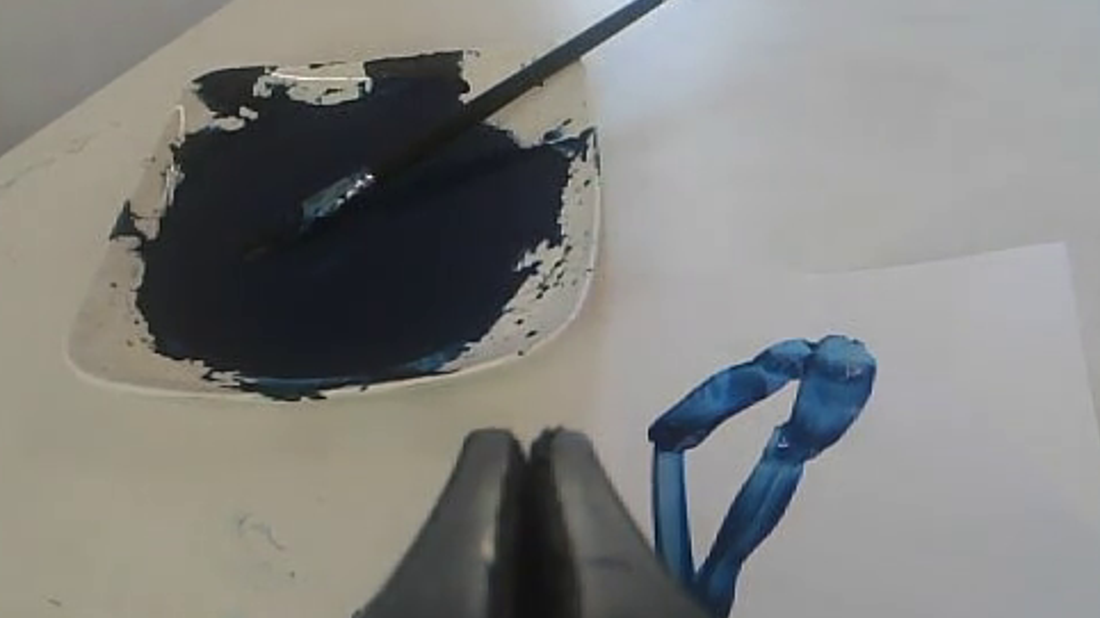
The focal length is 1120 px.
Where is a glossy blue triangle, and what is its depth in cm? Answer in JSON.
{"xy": [763, 457], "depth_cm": 42.1}
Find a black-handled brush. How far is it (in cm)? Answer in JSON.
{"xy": [514, 85], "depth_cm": 60.2}
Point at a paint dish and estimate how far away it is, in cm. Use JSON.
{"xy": [115, 345], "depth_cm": 48.3}
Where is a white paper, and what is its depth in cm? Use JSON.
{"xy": [948, 584], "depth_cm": 37.1}
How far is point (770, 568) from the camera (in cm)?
38.6
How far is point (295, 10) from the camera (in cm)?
73.6
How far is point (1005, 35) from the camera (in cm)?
60.6
